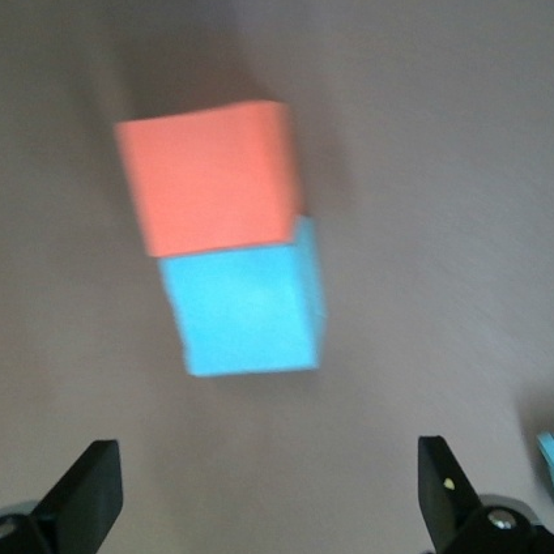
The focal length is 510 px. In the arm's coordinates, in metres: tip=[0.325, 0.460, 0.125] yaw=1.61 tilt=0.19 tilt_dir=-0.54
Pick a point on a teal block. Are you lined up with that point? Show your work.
Teal block: pixel (250, 312)
Where the gripper would land: (293, 352)
Offset right in the picture ≈ -0.019 m
Offset up in the picture ≈ 0.018 m
Picture right, in the arm's axes = (cos(yaw), sin(yaw)) = (cos(1.61), sin(1.61)) = (-0.039, 0.999)
Picture up, in the arm's axes = (-sin(yaw), cos(yaw)) = (-0.999, -0.039)
Move = offset right × picture right + offset up × picture up = -0.019 × (-0.039, 0.999) + 0.018 × (-0.999, -0.039) = (-0.017, -0.020) m
Goal = tip + move = (0.325, 0.460) + (-0.017, -0.020) = (0.308, 0.440) m
Length of the move = √((-0.017)² + (-0.020)²) = 0.026 m
Lined up (within 0.02 m)? 0.026 ≥ 0.02, so no
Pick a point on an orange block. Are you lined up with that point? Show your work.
Orange block: pixel (212, 175)
Where the gripper would land: (293, 352)
Offset right in the picture ≈ -0.034 m
Offset up in the picture ≈ 0.078 m
Picture right, in the arm's axes = (cos(yaw), sin(yaw)) = (cos(1.61), sin(1.61)) = (-0.039, 0.999)
Picture up, in the arm's axes = (-sin(yaw), cos(yaw)) = (-0.999, -0.039)
Move = offset right × picture right + offset up × picture up = -0.034 × (-0.039, 0.999) + 0.078 × (-0.999, -0.039) = (-0.077, -0.037) m
Goal = tip + move = (0.325, 0.460) + (-0.077, -0.037) = (0.248, 0.423) m
Length of the move = √((-0.077)² + (-0.037)²) = 0.085 m
Lined up (within 0.02 m)? 0.085 ≥ 0.02, so no
